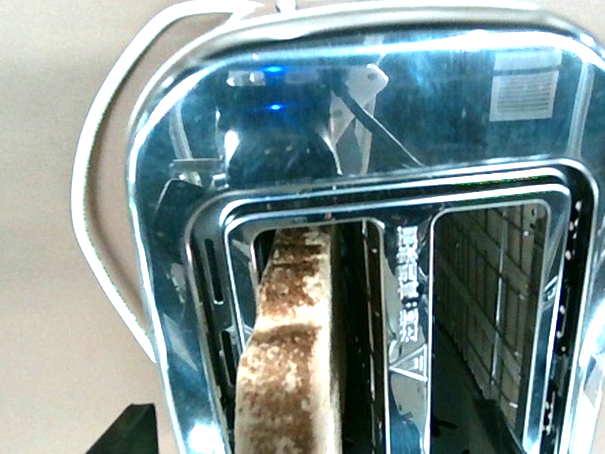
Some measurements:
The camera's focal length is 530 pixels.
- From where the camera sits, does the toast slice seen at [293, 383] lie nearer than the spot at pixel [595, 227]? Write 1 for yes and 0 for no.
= 1
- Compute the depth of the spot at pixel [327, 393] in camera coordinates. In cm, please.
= 14.2
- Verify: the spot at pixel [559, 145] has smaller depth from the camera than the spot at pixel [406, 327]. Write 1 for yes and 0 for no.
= 1
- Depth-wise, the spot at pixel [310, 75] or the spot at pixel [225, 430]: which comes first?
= spot at pixel [310, 75]
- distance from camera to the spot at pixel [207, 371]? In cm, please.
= 16.4
